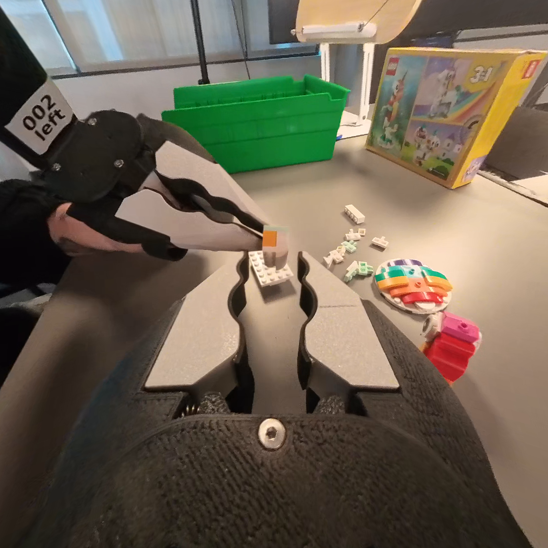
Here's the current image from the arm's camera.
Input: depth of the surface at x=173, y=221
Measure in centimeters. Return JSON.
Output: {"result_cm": 14.6}
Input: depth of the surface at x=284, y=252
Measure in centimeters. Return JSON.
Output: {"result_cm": 13.5}
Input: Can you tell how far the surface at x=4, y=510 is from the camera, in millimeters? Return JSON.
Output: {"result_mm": 125}
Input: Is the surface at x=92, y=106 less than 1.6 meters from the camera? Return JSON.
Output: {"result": false}
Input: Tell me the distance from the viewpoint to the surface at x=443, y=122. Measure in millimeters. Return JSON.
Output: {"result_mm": 311}
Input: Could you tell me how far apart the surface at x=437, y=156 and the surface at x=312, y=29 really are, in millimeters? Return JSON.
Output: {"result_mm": 400}
